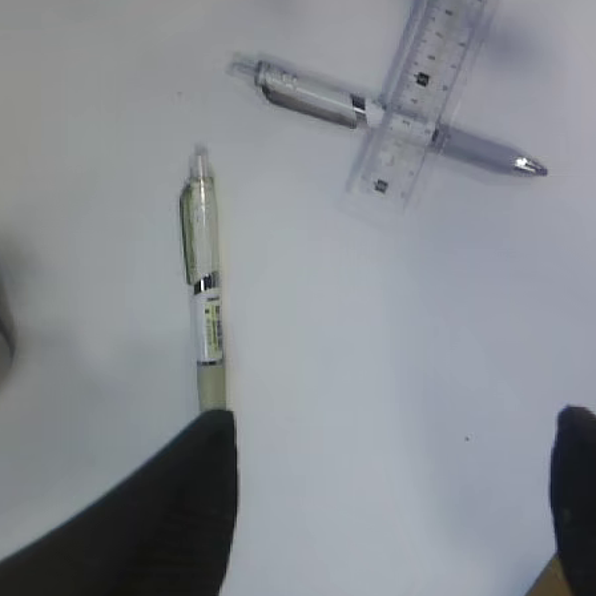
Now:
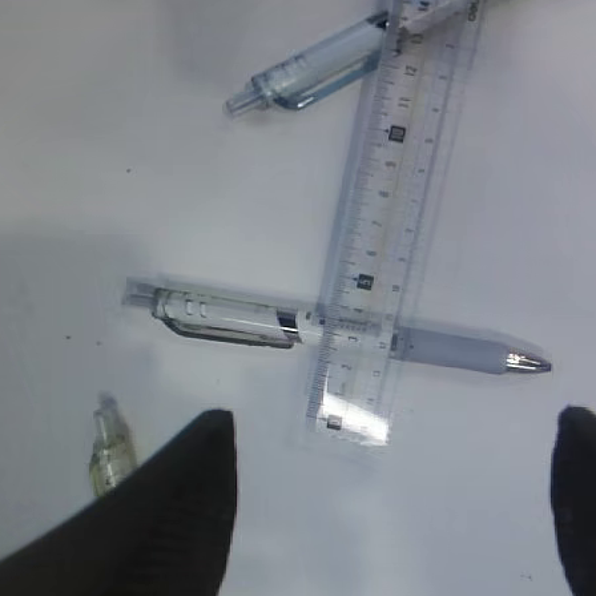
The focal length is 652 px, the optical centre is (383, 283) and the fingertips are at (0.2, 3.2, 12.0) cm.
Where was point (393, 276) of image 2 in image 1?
[444, 78]
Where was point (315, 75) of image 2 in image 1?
out of view
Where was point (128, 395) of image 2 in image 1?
[219, 146]
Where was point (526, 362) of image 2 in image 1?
[529, 165]
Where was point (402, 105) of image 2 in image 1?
out of view
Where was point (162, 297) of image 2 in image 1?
[264, 67]
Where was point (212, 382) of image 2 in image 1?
[286, 146]
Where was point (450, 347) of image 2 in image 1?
[476, 143]
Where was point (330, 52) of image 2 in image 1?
out of view
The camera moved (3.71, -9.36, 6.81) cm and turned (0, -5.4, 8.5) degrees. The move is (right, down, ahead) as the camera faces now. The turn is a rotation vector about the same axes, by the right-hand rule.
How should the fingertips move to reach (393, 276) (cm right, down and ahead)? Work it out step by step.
Same point in image 1: (444, 78)
Lens distortion: small
Corrected for the turn = (444, 78) rotated by (0, 5.4, -8.5) degrees = (475, 64)
Disparity in y = 64 - 276 = -212 px
Pixels from centre = 64 - 283 = -219 px
Depth = (focal length * move down - pixels from centre * move ahead) / disparity = (652 * (-9.36) - (-219) * 6.81) / (-212) = (-6102.72 - (-1491.39)) / (-212) = -4611.33 / (-212) = 21.8 cm
Right of the camera = (x - centre x) * depth / focal length = (393 - 383) * 21.8 / 652 = 0.3 cm
Down from the camera = (y - centre y) * depth / focal length = (276 - 283) * 21.8 / 652 = -0.2 cm
Offset = (right, down, depth) - fingertips = (0.3, -0.2, 21.8) - (0.2, 3.2, 12.0) = (0.1, -3.4, 9.8) cm
Is that point where the fingertips would close? no
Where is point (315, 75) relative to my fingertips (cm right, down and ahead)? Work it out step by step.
Same point in image 1: out of view, so can't triangulate
Depth: about 21.3 cm
Right of the camera = (x - centre x) * depth / focal length = (315 - 383) * 21.3 / 652 = -2.2 cm
Down from the camera = (y - centre y) * depth / focal length = (75 - 283) * 21.3 / 652 = -6.8 cm
Offset = (right, down, depth) - fingertips = (-2.2, -6.8, 21.3) - (0.2, 3.2, 12.0) = (-2.4, -10.0, 9.3) cm
Is that point where the fingertips would close? no
